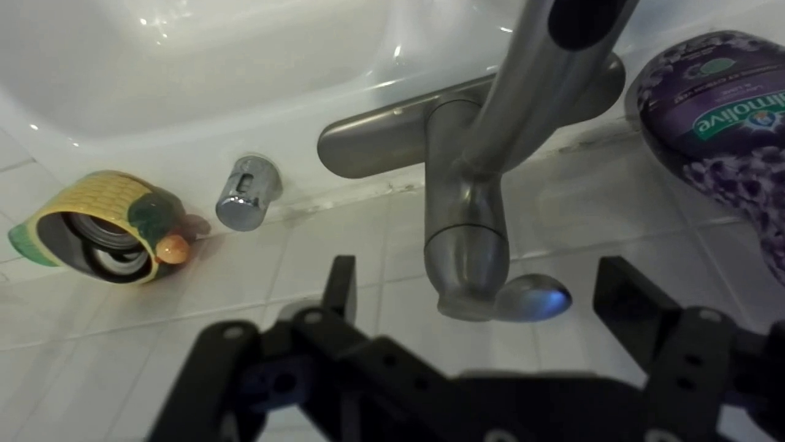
### From where this photo was taken, how far away is the yellow ceramic holder at (99, 215)? Give it in inches.
15.9

### From where this photo was taken, how far away is the chrome cap at (247, 196)? Give it in inches.
15.0

### the chrome cap at (247, 196) how wide
Give it in inches.
1.6

### dist the yellow ceramic holder at (99, 215) to the chrome cap at (247, 196)? Give it in inches.
5.6

